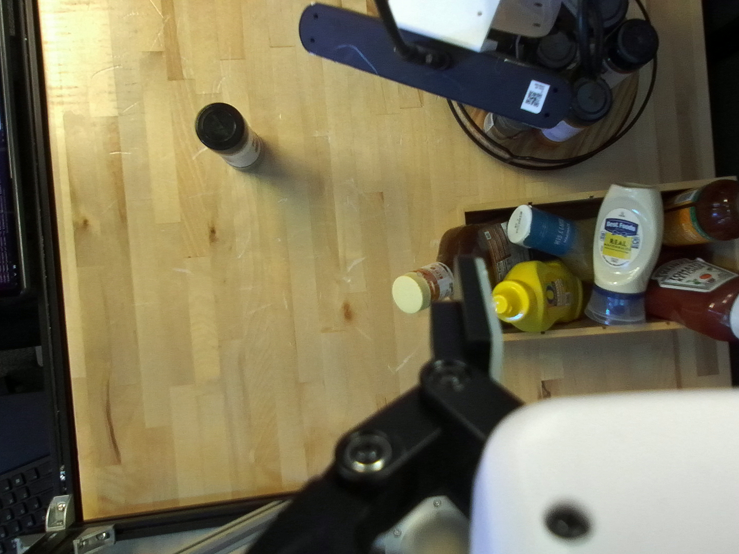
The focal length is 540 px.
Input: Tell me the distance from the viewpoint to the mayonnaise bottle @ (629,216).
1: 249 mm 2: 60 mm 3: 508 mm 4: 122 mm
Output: 3
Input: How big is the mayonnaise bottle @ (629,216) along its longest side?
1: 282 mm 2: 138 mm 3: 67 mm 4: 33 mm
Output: 2
